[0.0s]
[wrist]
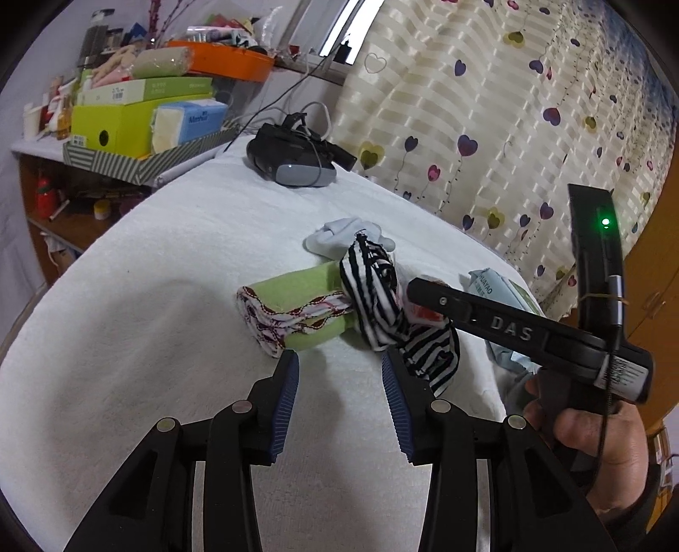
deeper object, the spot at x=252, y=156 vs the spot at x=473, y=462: the spot at x=252, y=156
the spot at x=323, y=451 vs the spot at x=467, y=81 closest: the spot at x=323, y=451
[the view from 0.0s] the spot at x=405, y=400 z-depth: 83 millimetres
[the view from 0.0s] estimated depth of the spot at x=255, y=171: 359 millimetres
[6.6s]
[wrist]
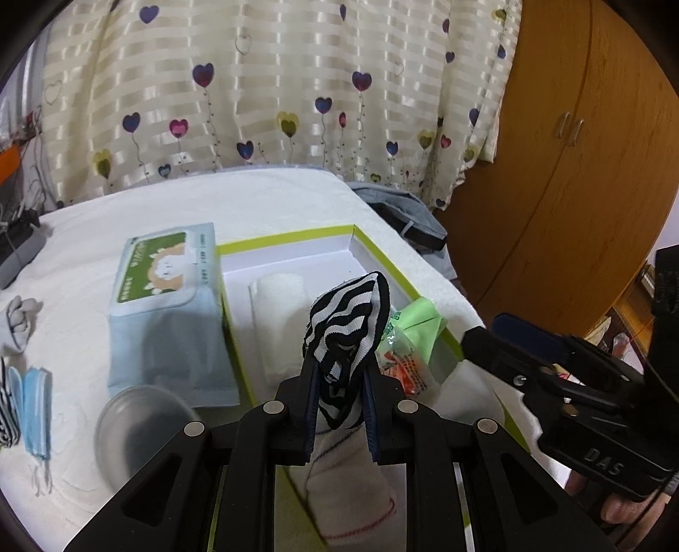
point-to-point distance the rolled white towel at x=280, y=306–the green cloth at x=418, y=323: 105 millimetres
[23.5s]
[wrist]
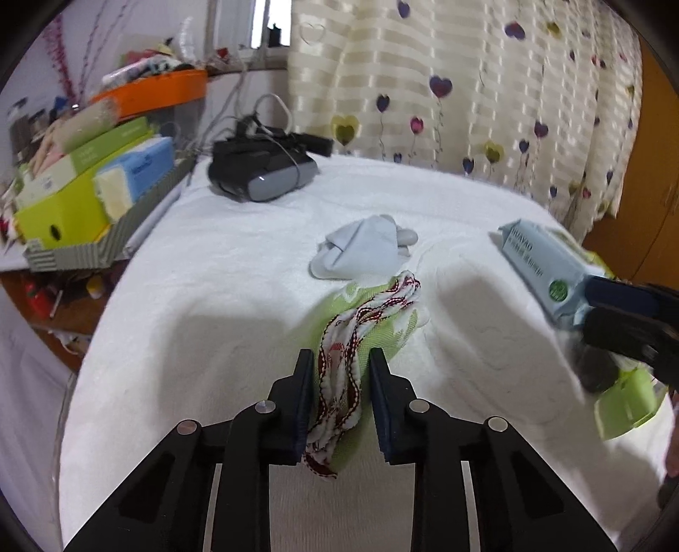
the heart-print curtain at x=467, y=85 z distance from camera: 449 millimetres
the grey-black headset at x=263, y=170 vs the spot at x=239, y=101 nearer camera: the grey-black headset at x=263, y=170
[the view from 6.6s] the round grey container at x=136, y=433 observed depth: 86 millimetres
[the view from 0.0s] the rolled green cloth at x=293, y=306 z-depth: 162 millimetres
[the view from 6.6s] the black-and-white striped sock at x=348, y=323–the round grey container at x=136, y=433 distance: 122 millimetres
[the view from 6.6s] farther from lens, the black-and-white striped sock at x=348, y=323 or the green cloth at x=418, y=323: the green cloth
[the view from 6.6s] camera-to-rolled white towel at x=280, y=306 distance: 196 millimetres
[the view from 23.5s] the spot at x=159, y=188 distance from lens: 298 millimetres
